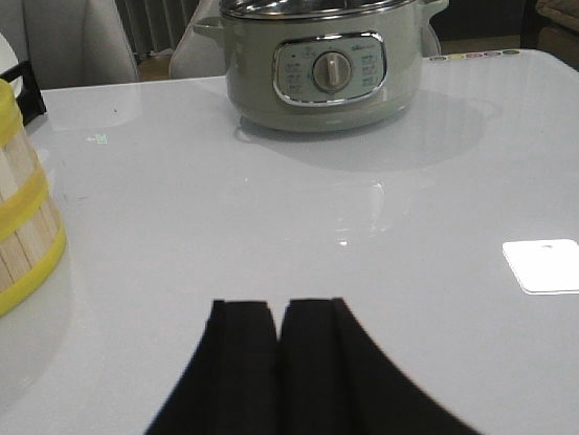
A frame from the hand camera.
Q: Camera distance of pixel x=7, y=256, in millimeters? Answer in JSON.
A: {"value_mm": 376}
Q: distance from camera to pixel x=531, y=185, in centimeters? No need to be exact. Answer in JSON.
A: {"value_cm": 48}
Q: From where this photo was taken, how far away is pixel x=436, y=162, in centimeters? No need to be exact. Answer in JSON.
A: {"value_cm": 53}
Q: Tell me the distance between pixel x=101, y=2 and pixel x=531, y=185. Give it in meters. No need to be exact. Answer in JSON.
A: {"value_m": 0.80}
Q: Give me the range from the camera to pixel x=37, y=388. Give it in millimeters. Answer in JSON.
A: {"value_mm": 322}
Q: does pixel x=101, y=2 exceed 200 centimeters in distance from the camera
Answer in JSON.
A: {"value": false}
